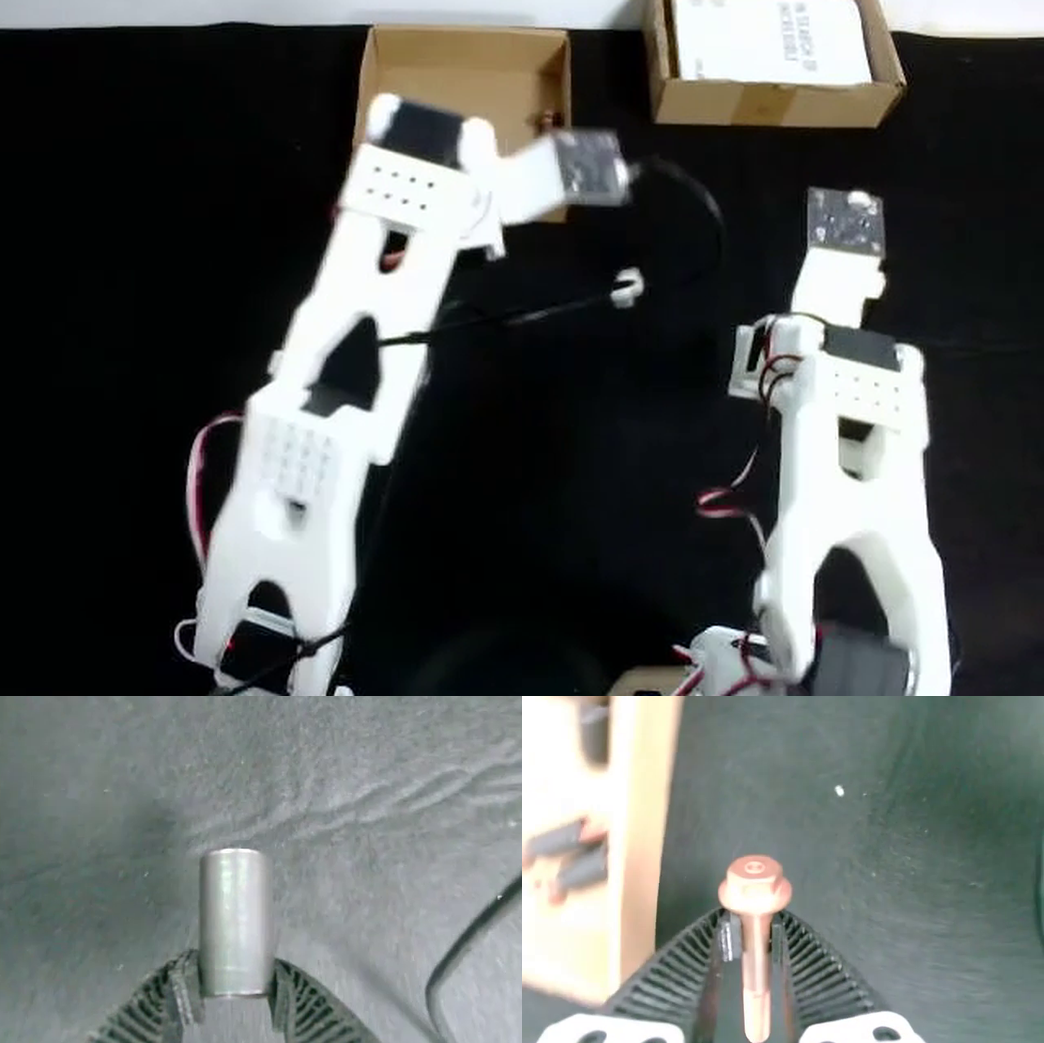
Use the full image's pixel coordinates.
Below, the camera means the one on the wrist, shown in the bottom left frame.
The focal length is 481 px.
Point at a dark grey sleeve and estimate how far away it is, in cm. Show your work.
Position in the image: (235, 916)
Endpoints: (236, 848), (236, 996)
Span in the image = 996 - 848 = 148 px
Physical span ≈ 3.9 cm
Depth = focal length · physical span / span in the image = 481 · 3.9 / 148 = 12.7 cm
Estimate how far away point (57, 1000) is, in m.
0.172
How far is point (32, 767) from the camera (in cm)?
16.6
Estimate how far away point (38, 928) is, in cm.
17.0
